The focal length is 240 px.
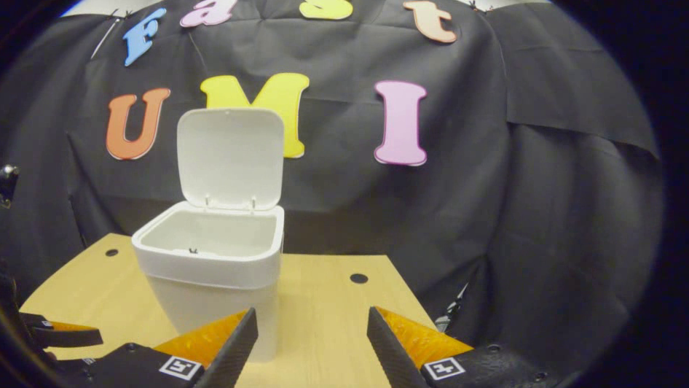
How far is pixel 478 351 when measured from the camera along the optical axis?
0.07 metres

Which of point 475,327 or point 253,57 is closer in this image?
point 253,57

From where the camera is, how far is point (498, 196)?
69.2 centimetres

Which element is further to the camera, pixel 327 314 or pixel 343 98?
pixel 343 98

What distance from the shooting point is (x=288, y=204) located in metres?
0.69

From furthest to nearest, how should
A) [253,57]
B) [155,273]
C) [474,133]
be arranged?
[474,133], [253,57], [155,273]

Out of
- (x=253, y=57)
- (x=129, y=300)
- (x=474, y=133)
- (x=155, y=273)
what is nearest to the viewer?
(x=155, y=273)

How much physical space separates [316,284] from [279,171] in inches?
15.28

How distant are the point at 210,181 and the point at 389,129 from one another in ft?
1.68

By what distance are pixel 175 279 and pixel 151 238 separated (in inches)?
3.65

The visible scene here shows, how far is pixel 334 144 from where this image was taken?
0.67 meters

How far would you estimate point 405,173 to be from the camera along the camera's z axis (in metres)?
0.70

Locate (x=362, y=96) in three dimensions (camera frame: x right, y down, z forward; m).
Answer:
(0.063, -0.339, 0.656)

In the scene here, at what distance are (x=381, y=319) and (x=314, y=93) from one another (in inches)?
27.10

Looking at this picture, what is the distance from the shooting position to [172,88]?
561 millimetres

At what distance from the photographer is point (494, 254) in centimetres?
70.5

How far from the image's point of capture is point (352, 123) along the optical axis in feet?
2.18

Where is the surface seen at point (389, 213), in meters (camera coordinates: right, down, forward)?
(0.147, 0.069, 0.742)

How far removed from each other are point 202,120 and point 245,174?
0.13 m

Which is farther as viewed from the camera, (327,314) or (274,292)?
(327,314)

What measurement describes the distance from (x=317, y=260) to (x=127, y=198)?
0.76m

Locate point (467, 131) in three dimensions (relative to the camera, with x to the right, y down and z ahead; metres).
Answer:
(0.419, -0.241, 0.675)

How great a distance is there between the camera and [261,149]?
1.177ft
